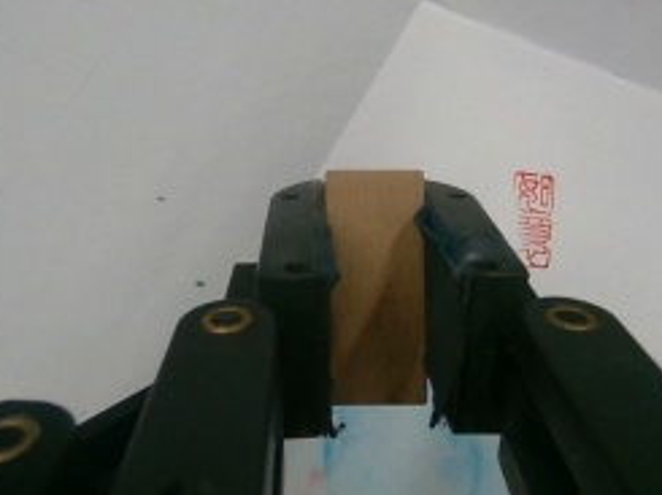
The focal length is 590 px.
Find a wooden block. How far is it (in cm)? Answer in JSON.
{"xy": [374, 198], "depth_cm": 10.0}
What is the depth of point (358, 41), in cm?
21.1
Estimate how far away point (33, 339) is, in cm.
18.7
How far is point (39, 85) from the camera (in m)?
0.214
